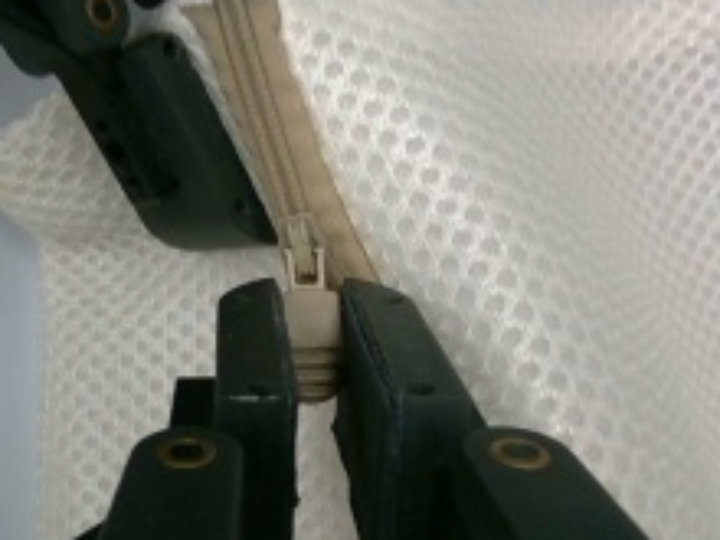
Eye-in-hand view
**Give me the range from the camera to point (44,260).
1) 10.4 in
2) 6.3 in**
2) 6.3 in

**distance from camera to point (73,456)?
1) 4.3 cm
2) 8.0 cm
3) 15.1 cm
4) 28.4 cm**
3) 15.1 cm

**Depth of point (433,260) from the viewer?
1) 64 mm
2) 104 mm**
2) 104 mm

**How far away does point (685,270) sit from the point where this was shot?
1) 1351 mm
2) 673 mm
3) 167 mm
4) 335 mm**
3) 167 mm

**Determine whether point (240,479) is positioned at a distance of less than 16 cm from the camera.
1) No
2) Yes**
2) Yes

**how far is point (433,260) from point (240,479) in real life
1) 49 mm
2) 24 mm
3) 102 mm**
1) 49 mm

